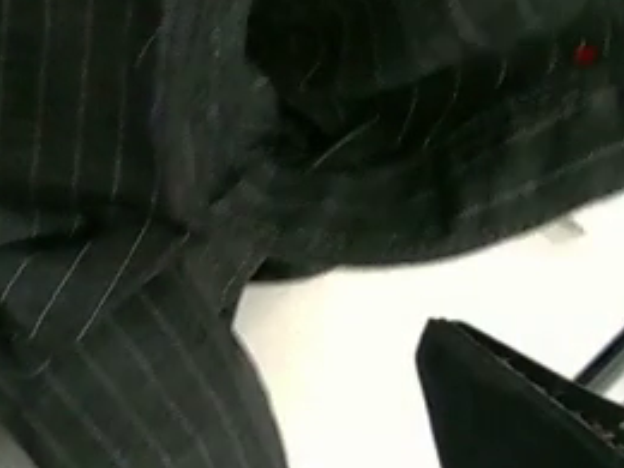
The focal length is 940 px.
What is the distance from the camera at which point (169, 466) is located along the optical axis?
295 millimetres

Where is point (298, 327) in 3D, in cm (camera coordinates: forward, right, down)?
(41.9, -0.7, 4.1)

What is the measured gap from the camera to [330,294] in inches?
16.85

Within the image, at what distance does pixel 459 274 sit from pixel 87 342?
0.22 metres

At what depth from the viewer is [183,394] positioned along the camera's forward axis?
300mm

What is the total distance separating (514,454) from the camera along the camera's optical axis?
0.12 meters

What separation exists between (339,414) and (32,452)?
0.17m

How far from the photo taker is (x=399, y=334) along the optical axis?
1.428 feet

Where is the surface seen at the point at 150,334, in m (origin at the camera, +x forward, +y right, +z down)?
(0.290, -0.051, 0.032)

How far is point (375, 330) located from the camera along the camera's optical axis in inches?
17.00

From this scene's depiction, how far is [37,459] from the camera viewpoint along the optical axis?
0.926 ft

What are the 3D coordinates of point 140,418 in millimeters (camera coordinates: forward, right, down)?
(287, -54, 57)

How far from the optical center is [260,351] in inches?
16.12

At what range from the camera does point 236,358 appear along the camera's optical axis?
1.076 ft
